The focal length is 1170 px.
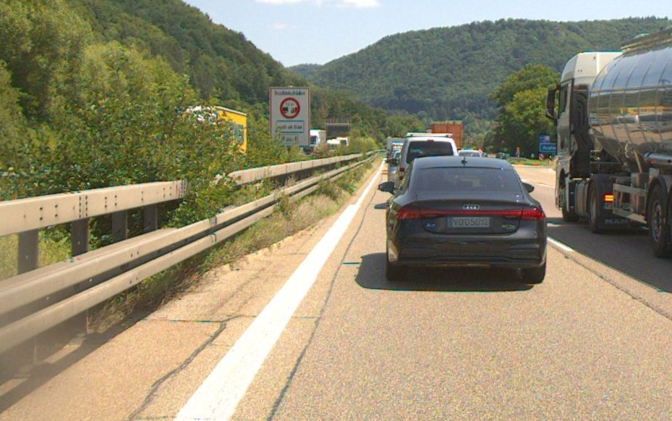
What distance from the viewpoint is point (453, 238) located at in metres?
12.5

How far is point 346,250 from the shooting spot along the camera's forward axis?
1813cm

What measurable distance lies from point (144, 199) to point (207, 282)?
233cm

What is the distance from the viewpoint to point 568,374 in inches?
317

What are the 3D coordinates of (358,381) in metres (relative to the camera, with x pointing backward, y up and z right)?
(-7.97, -1.10, 0.16)

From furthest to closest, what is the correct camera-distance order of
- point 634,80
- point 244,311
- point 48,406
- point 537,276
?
point 634,80 → point 537,276 → point 244,311 → point 48,406

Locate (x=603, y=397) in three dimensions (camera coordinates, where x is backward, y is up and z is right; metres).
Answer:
(-7.36, -1.13, 1.70)

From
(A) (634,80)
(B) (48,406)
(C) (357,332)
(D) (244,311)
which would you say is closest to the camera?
(B) (48,406)

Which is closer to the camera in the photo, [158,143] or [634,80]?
[158,143]

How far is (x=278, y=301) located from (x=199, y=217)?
4.55ft

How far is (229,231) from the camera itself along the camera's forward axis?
14.3 metres

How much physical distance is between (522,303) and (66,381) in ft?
17.6

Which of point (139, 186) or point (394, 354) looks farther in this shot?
point (139, 186)

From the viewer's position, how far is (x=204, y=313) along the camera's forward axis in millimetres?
11107

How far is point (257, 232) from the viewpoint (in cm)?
1638

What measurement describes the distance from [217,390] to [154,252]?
248cm

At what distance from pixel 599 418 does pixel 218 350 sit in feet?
11.0

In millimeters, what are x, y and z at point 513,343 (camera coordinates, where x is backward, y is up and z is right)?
(-9407, -1019, 1428)

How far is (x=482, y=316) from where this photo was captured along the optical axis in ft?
35.8

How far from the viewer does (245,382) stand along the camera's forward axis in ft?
26.0

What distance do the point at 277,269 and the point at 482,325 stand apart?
5.28m

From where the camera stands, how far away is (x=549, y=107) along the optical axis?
2607 centimetres

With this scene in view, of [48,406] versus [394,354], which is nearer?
[48,406]
